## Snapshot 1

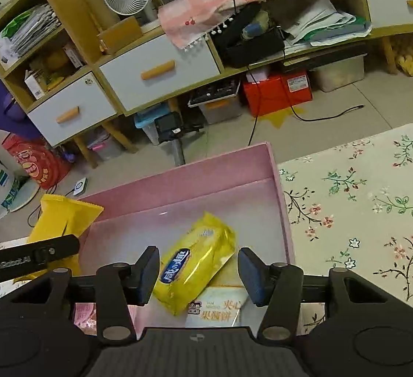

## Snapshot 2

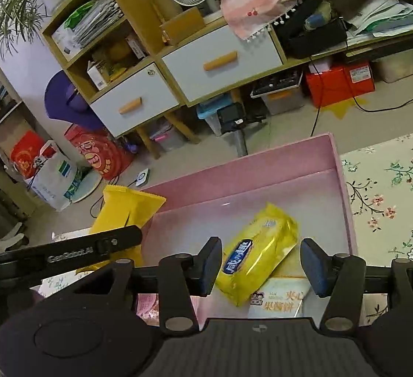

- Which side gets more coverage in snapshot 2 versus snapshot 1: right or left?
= left
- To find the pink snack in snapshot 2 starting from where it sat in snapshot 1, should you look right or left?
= right
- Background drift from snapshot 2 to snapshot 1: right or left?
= left
